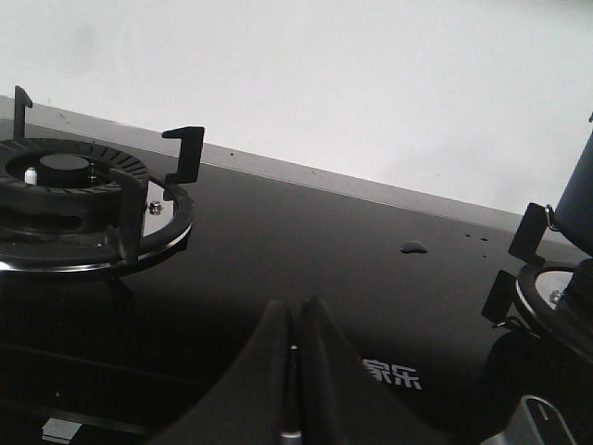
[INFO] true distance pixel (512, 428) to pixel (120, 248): 21.2 centimetres
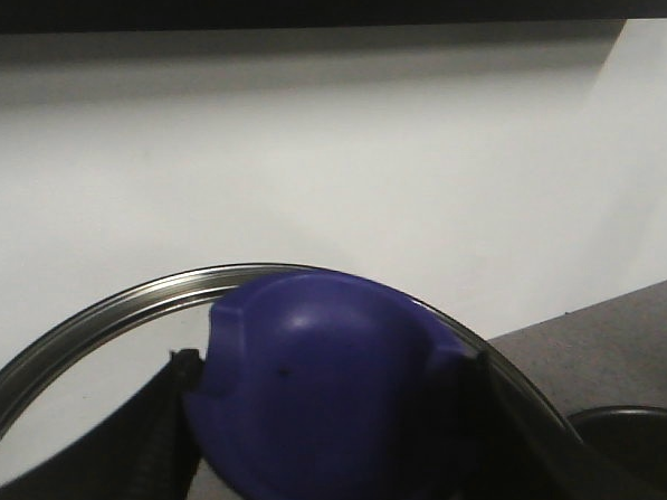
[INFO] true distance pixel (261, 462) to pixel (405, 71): 30.2 centimetres
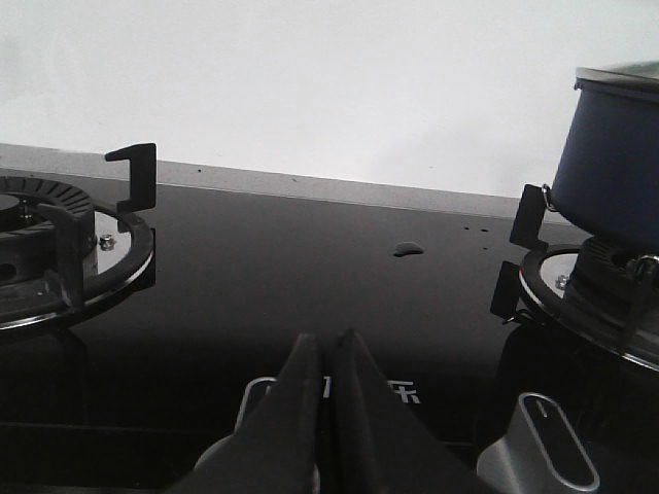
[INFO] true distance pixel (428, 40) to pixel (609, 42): 19.6 centimetres
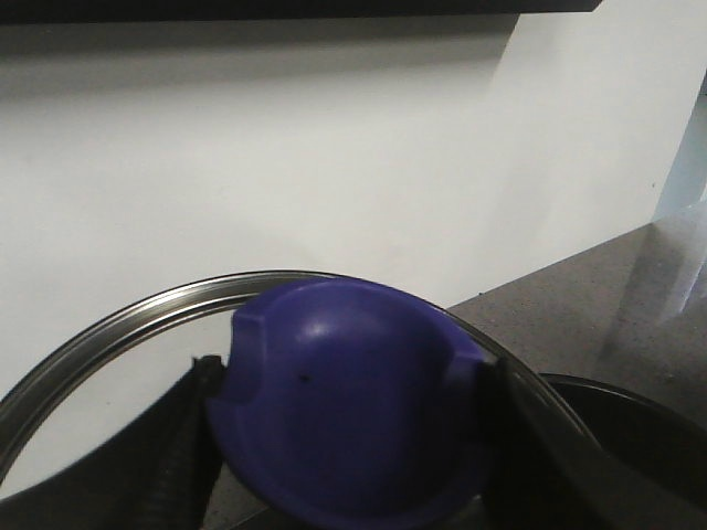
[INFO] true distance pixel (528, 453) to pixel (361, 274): 38.9 centimetres
